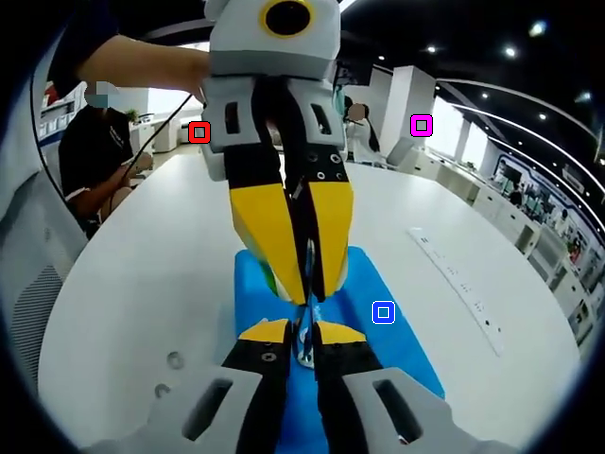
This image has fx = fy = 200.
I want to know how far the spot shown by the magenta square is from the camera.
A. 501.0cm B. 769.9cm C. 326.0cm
C

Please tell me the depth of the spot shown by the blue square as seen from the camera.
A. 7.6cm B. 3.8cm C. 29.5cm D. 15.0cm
D

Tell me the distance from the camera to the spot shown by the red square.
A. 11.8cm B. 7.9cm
B

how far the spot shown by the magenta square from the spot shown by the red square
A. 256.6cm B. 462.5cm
B

